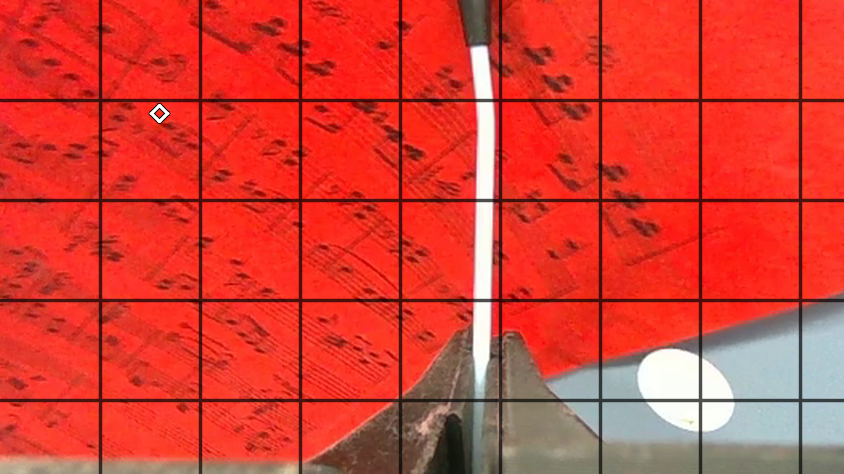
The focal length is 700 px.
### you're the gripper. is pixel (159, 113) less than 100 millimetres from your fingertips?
yep

